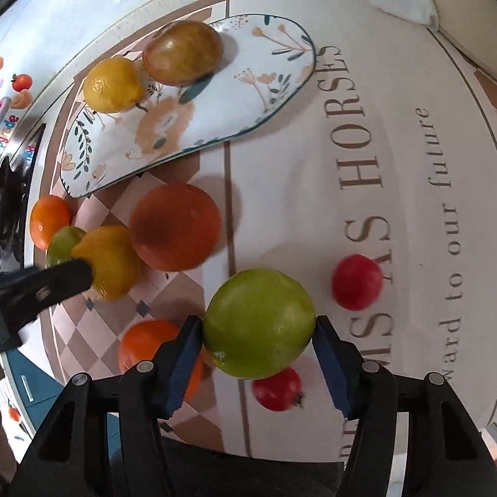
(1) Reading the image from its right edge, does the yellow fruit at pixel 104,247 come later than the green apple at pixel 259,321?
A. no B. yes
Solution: B. yes
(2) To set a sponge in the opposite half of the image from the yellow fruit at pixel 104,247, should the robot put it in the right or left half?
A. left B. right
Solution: B. right
